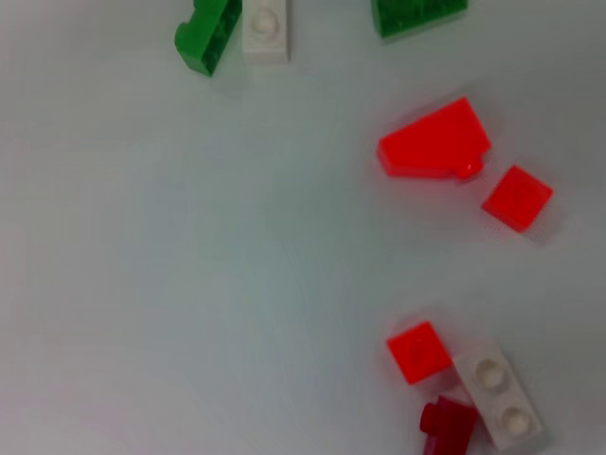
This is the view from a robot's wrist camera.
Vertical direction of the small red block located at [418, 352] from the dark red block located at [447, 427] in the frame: up
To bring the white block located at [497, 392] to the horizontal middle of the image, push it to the left.
